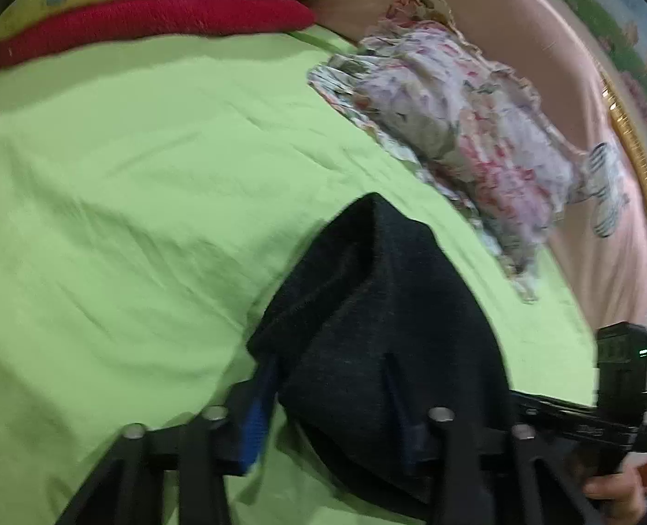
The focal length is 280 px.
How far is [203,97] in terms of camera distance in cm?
17.5

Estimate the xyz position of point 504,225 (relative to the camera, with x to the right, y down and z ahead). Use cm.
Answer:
(25.0, -5.7, 33.7)

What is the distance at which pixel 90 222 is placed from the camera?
9.0 cm

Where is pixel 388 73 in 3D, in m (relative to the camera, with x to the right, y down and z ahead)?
(0.083, -0.250, 0.307)

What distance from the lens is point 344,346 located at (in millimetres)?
105

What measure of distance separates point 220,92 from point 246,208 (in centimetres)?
12.6

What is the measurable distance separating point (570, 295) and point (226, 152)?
684 millimetres

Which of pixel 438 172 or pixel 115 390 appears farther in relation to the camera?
pixel 438 172

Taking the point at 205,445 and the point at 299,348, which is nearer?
the point at 205,445

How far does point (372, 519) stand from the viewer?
0.315 feet

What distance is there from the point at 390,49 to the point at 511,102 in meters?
0.191

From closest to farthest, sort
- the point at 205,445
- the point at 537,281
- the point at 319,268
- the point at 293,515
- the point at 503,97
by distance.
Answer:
1. the point at 205,445
2. the point at 293,515
3. the point at 319,268
4. the point at 503,97
5. the point at 537,281

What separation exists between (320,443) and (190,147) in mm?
166

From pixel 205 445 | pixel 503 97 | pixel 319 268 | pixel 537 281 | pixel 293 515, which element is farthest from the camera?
pixel 537 281

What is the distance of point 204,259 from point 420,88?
0.334m

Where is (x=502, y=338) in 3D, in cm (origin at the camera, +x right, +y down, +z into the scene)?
(20.5, 8.3, 27.1)

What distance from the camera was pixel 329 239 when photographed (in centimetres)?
14.5

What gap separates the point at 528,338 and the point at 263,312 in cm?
37.9

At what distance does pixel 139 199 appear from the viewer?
10.8 cm

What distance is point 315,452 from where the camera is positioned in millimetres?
102

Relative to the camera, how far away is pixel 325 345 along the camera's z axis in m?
0.103

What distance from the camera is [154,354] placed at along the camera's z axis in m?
0.087

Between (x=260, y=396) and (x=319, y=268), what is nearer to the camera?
(x=260, y=396)
